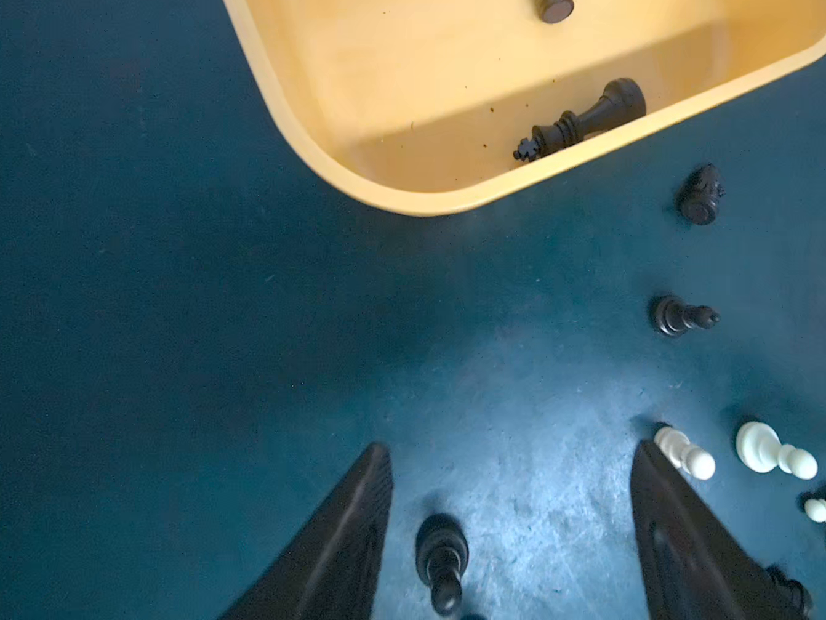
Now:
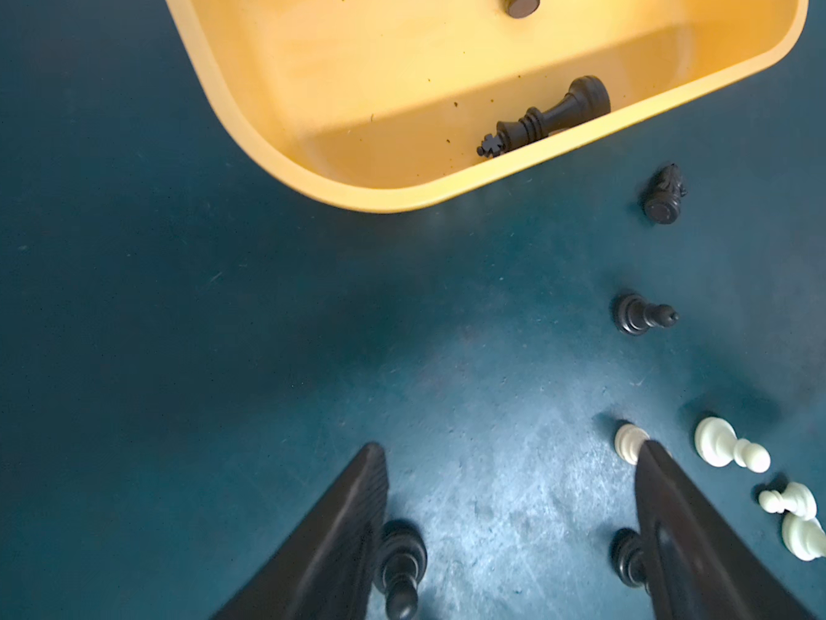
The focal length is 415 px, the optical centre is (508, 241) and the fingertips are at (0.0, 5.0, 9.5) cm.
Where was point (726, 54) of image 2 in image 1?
[765, 51]
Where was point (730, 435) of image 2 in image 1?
[773, 441]
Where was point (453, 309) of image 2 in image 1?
[491, 309]
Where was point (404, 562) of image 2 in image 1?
[448, 555]
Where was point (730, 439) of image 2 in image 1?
[774, 445]
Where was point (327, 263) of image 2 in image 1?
[370, 264]
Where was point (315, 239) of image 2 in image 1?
[360, 242]
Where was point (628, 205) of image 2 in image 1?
[665, 206]
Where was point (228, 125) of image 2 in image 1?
[285, 132]
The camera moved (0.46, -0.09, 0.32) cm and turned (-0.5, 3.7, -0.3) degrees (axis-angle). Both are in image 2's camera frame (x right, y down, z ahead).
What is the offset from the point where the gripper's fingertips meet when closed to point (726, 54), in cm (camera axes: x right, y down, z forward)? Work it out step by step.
In image 1: (765, 51)
Lens distortion: small
Without the rotation = (765, 51) rotated by (0.5, -3.7, 0.3) degrees = (731, 55)
Disparity in x = 731 - 726 = 5 px, too small to triangulate
Depth by eye ≈ 21.2 cm
Right of the camera ≈ 11.2 cm
Down from the camera ≈ -9.0 cm
Offset = (right, down, depth) - fingertips = (11.2, -9.0, 21.2) - (0.0, 5.0, 9.5) = (11.2, -14.0, 11.7) cm
Between the fingers? no
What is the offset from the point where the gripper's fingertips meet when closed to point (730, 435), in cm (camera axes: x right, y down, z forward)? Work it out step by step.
In image 1: (773, 441)
Lens distortion: small
Without the rotation = (773, 441) rotated by (0.5, -3.7, 0.3) degrees = (735, 430)
Disparity in x = 735 - 730 = 5 px, too small to triangulate
Depth by eye ≈ 20.0 cm
Right of the camera ≈ 10.7 cm
Down from the camera ≈ 8.8 cm
Offset = (right, down, depth) - fingertips = (10.7, 8.8, 20.0) - (0.0, 5.0, 9.5) = (10.7, 3.8, 10.5) cm
Between the fingers? no
